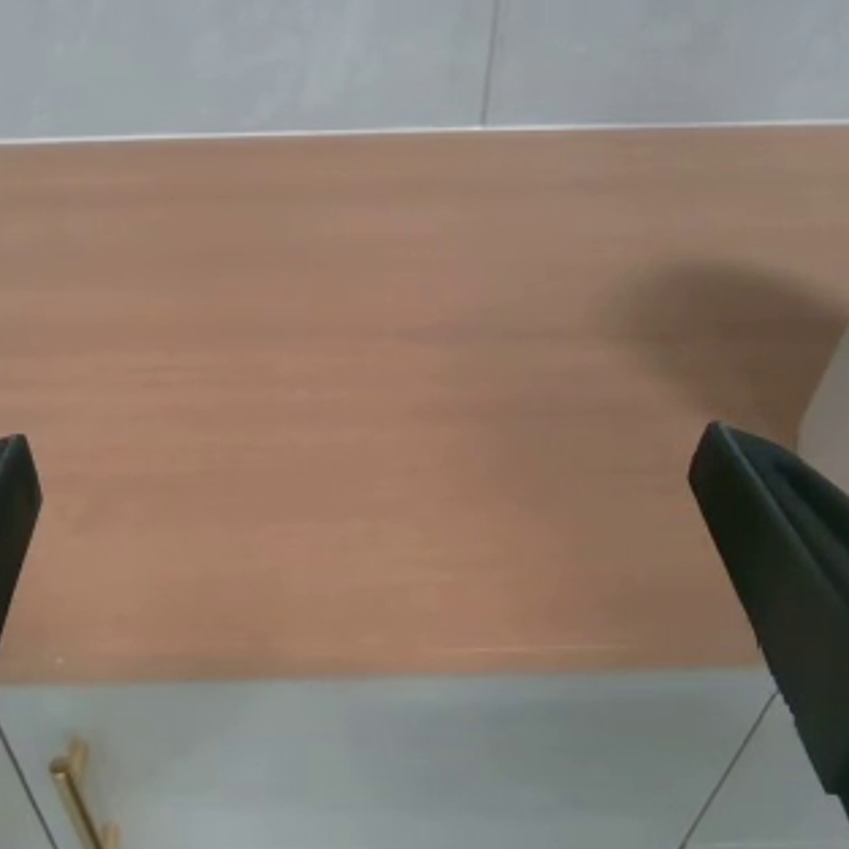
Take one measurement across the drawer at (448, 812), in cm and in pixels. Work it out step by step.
Real size ~ 40.1 cm
Edges: (47, 822), (701, 807)
Size in the image = sqrt((701 - 47)**2 + (822 - 807)**2) = 654 px
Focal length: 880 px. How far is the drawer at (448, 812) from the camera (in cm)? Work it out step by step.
Distance from the camera = focal length * real size / size in the image = 880 * 40.1 / 654 = 54.0 cm
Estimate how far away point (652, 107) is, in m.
0.819
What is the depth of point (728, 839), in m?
0.594
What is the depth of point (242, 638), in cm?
40.5
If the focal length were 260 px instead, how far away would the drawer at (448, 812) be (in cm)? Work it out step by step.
Distance from the camera = focal length * real size / size in the image = 260 * 40.1 / 654 = 15.9 cm
